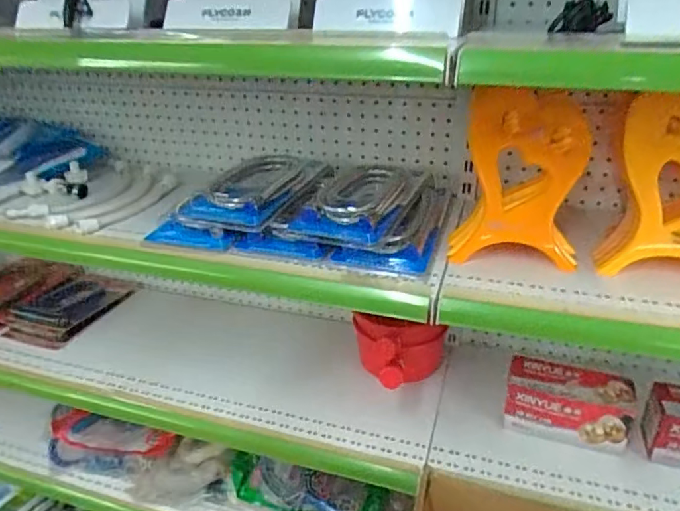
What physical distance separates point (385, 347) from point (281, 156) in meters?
0.43

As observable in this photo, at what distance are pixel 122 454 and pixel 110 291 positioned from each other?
402 millimetres

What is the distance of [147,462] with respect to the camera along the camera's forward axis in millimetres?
1220

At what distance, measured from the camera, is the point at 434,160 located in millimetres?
970

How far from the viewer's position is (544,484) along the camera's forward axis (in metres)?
0.80

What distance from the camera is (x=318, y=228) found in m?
0.75

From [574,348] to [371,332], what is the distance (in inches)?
17.06

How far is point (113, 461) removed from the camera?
1.27 m

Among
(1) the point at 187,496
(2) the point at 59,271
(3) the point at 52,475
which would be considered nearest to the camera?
(1) the point at 187,496

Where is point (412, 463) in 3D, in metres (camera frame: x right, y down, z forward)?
(0.116, 0.333, 0.840)

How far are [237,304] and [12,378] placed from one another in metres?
0.50

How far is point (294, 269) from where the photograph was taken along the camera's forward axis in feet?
2.34

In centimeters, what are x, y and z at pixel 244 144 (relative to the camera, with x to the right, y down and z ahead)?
(-20.0, -23.2, 109.4)

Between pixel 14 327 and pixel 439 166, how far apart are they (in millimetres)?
1023

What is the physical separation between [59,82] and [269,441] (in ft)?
3.00

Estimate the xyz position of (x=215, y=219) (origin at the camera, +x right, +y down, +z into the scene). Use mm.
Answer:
(-190, -54, 797)

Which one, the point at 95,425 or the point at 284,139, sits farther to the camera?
the point at 95,425

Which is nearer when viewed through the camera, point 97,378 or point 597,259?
point 597,259

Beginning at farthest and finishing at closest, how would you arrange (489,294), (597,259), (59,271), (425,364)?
1. (59,271)
2. (425,364)
3. (597,259)
4. (489,294)

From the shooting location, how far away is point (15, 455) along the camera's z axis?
136.8 cm

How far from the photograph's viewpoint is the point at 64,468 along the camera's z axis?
1311 millimetres

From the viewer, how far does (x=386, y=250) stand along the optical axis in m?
0.73

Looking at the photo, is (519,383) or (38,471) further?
(38,471)
